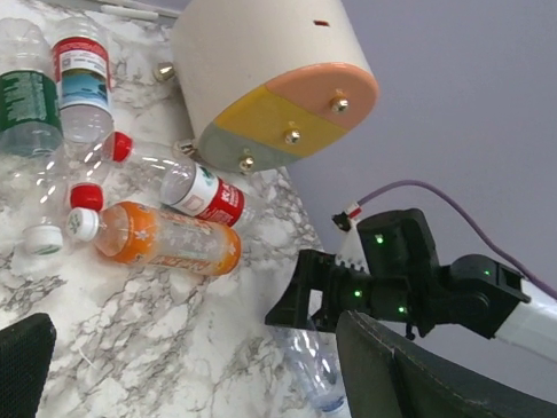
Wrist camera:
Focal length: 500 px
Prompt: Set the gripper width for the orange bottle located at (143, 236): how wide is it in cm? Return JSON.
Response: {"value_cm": 6}

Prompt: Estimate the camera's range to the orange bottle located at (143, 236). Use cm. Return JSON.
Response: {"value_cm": 50}

